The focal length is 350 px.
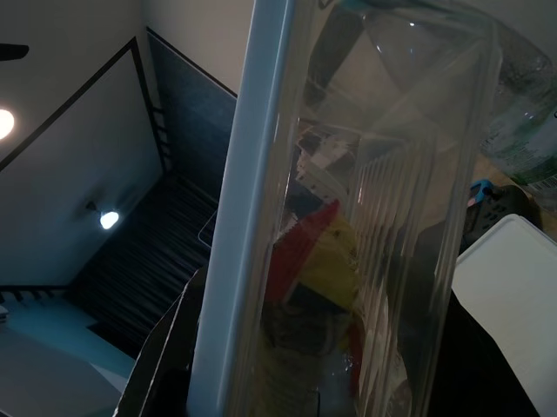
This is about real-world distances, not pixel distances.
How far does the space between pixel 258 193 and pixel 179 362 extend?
1.33 inches

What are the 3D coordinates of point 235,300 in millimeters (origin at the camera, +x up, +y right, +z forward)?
(-16, -7, 59)

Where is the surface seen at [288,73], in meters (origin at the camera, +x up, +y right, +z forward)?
(0.023, 0.002, 0.062)

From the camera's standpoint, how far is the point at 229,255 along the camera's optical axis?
6.0 centimetres

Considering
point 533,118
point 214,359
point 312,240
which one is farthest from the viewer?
point 533,118

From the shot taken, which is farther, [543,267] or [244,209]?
[543,267]

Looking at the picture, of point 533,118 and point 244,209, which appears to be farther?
point 533,118

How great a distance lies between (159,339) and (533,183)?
0.318 meters

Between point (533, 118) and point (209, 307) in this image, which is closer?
point (209, 307)

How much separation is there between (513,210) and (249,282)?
41.4 cm

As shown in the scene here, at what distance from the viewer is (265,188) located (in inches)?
2.43

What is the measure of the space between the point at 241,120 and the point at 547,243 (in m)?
0.350

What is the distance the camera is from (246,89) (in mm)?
61

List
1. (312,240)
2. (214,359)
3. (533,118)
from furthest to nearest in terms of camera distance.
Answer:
(533,118)
(312,240)
(214,359)

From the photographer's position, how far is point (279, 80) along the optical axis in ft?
0.200

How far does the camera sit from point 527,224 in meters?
0.341

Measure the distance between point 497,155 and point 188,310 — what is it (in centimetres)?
28.8

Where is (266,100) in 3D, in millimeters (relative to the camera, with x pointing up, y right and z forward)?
(18, -2, 60)

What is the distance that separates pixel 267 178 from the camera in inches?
2.43

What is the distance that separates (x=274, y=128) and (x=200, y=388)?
46 millimetres

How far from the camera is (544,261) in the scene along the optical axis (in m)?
0.300

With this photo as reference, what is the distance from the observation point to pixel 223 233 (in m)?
0.060

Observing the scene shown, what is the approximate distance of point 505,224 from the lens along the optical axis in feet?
1.211
